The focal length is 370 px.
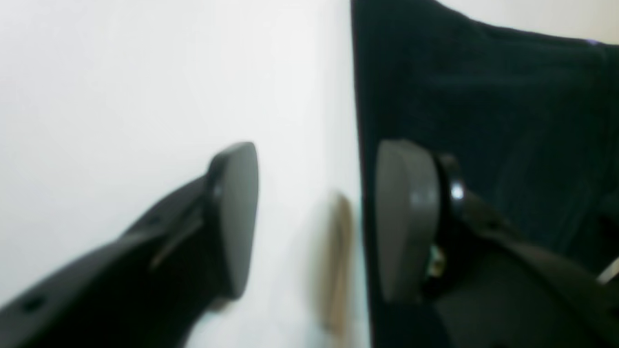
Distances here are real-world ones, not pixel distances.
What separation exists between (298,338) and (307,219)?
0.146ft

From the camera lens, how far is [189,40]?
10.9cm

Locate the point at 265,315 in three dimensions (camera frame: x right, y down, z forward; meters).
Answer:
(-0.015, 0.049, 0.127)

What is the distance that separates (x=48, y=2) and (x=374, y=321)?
14.8 centimetres

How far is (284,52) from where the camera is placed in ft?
0.42

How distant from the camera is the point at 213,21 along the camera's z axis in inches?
4.45

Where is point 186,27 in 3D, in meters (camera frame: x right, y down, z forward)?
(-0.034, -0.041, 0.109)

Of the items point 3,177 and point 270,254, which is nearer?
point 3,177

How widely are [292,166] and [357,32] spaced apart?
5.9 cm

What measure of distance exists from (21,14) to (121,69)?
0.02 metres

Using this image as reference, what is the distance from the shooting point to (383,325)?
0.499 ft

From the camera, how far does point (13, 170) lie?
0.289ft

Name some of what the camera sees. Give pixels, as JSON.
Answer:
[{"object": "T-shirt", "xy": [494, 124]}]

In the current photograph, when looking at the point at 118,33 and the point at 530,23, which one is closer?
the point at 118,33

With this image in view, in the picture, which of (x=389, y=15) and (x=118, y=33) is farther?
(x=389, y=15)

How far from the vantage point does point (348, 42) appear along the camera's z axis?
0.470 ft

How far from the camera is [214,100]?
115 mm

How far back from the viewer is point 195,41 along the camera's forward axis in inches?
4.35
